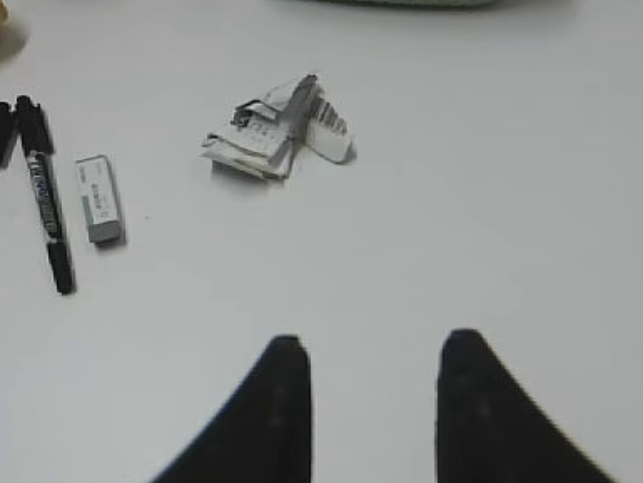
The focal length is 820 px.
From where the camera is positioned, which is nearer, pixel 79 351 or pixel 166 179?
pixel 79 351

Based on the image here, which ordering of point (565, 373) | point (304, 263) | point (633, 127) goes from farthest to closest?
point (633, 127)
point (304, 263)
point (565, 373)

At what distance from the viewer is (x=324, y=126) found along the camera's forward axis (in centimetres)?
43.8

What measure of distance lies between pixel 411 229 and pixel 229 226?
9.1cm

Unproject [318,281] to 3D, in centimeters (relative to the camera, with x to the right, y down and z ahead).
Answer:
(-0.1, 1.9, 39.1)

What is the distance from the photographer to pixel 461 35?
49.2cm

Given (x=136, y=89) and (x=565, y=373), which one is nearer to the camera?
(x=565, y=373)

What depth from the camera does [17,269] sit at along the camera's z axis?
0.405 meters

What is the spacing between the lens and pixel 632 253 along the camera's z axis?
0.390m

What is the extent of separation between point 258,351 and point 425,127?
0.161m

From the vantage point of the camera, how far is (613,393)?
347 millimetres

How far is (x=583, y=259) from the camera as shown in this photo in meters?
0.389

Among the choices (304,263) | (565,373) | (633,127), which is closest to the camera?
(565,373)

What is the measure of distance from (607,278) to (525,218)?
50 millimetres

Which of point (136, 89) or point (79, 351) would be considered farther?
point (136, 89)

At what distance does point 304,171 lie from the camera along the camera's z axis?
17.06 inches

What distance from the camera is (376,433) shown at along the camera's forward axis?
1.128ft

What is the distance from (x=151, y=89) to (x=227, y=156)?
8.3 cm

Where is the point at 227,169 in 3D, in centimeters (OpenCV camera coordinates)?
(-4.9, -3.8, 43.7)

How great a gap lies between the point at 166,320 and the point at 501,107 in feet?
0.710

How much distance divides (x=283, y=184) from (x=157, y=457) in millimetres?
152

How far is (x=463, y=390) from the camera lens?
0.324 ft

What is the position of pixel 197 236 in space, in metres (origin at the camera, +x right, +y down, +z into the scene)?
(-0.061, -0.003, 0.410)
